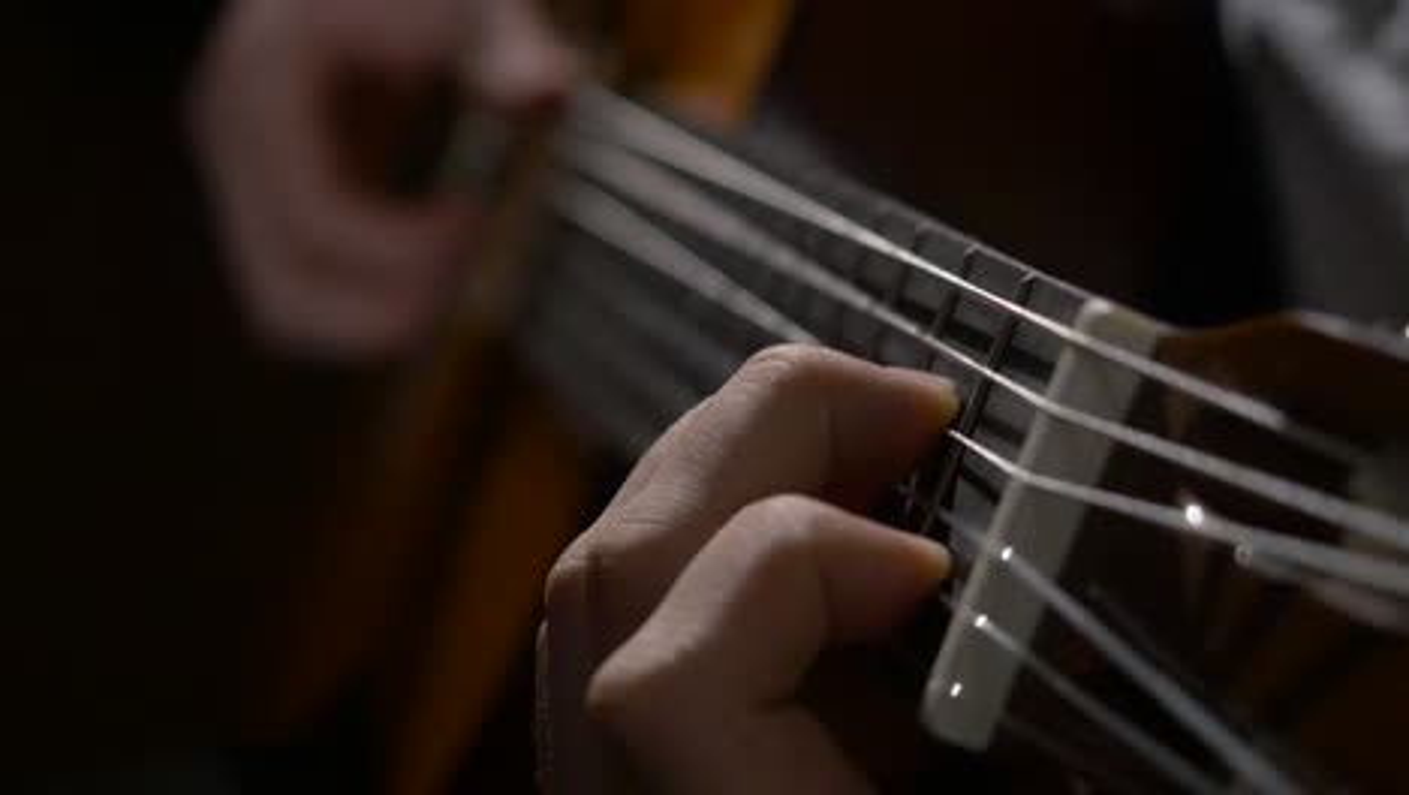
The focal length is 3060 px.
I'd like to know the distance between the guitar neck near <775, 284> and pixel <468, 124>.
Around 19.9 centimetres.
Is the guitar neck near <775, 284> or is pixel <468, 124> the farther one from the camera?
Looks like pixel <468, 124>.
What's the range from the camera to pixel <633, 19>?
57.5 centimetres, roughly.
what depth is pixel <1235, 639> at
Close to 31.2 centimetres.
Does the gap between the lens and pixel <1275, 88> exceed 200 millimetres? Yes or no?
yes
